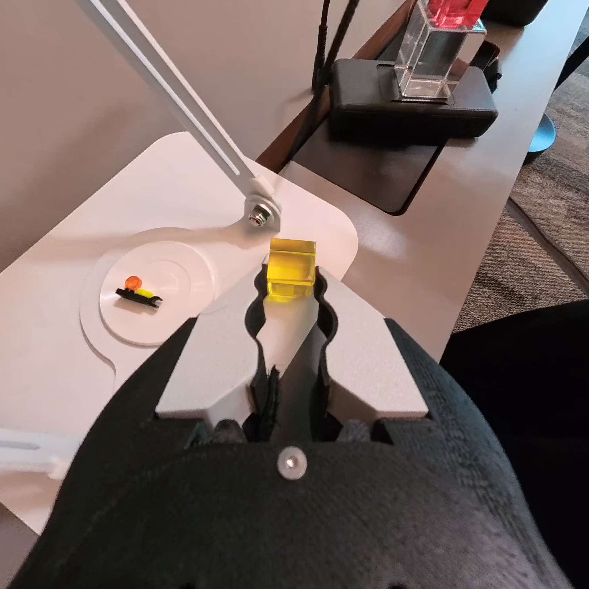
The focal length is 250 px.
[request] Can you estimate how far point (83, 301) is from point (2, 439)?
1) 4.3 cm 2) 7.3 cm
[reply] 2
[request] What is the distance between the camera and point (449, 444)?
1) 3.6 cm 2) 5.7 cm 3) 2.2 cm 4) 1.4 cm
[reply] 2
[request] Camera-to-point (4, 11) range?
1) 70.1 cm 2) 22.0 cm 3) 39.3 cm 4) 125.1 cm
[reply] 2
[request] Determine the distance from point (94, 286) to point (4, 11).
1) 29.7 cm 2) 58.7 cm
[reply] 1
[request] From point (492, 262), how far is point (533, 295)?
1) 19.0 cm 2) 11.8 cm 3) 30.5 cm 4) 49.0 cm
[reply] 1
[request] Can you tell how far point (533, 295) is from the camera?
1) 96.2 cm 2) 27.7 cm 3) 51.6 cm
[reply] 1
